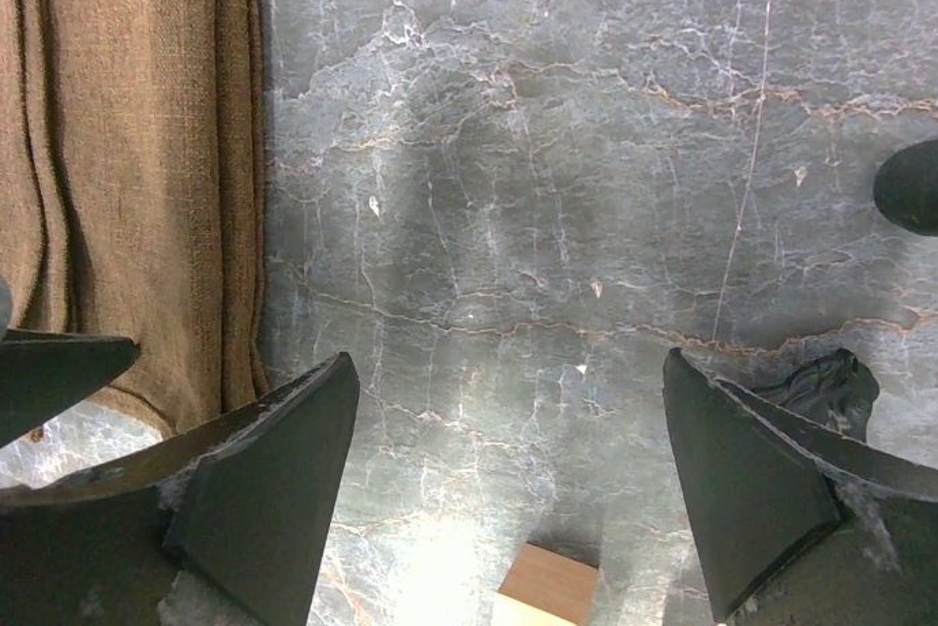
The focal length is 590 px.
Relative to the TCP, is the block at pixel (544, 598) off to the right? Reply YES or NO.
YES
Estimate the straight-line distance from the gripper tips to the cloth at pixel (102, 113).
approx. 17.1 cm
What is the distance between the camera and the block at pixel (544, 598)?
approx. 16.9 cm
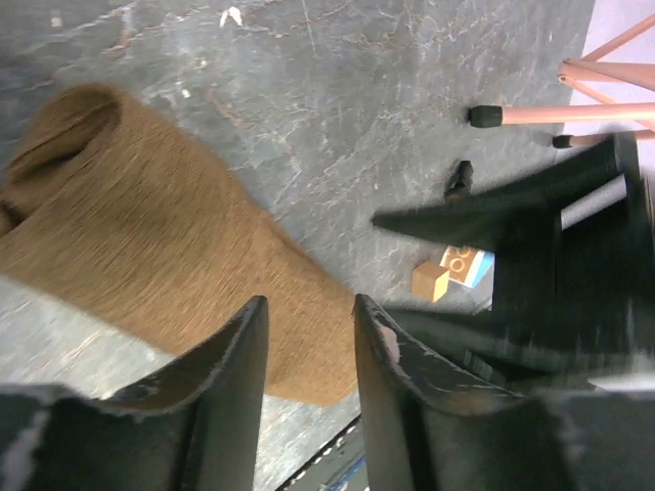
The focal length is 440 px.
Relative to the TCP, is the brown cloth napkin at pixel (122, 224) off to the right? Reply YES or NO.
NO
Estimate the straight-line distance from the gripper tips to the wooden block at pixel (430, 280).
approx. 27.1 cm
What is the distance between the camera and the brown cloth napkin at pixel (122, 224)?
approx. 13.5 cm
